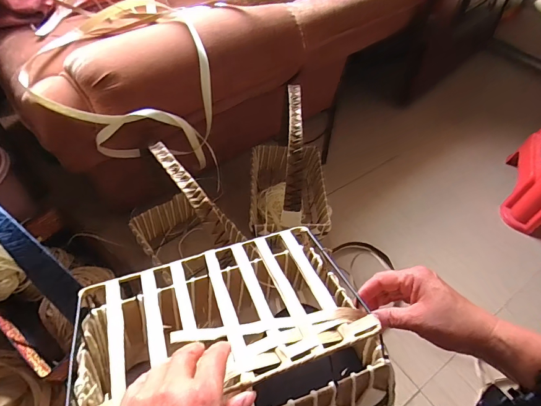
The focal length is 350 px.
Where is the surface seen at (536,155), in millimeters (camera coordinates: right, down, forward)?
(916, -163, 1201)

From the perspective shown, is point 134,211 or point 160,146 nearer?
point 160,146

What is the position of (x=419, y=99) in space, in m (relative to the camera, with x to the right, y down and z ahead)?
(0.699, -0.487, 1.637)

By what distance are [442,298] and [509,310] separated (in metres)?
0.942

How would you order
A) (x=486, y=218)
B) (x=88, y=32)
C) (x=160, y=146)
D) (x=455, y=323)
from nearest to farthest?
(x=455, y=323) → (x=160, y=146) → (x=88, y=32) → (x=486, y=218)

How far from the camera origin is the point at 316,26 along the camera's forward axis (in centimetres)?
107.8

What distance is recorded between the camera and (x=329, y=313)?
0.365m

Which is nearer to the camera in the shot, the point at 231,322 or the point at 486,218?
the point at 231,322

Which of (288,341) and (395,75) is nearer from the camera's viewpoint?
(288,341)

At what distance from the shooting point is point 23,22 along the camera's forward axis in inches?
37.44

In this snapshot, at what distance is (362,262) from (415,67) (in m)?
1.020

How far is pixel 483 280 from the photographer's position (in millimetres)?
1138

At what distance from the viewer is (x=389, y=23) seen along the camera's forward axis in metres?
1.367

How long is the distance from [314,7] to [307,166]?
50.6cm

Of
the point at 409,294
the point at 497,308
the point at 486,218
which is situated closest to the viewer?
the point at 409,294

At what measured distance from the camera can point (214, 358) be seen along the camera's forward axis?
0.853 ft

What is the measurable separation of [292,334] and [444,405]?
73.3 cm

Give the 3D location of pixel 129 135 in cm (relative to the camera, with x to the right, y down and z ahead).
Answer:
(-32.8, -15.6, 80.9)

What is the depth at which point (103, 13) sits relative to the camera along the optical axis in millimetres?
986

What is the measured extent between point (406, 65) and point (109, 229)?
4.674 feet

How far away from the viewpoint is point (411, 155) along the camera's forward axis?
166.4cm

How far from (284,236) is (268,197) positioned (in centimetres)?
62.9

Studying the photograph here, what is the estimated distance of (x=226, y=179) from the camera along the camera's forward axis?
135.3 cm
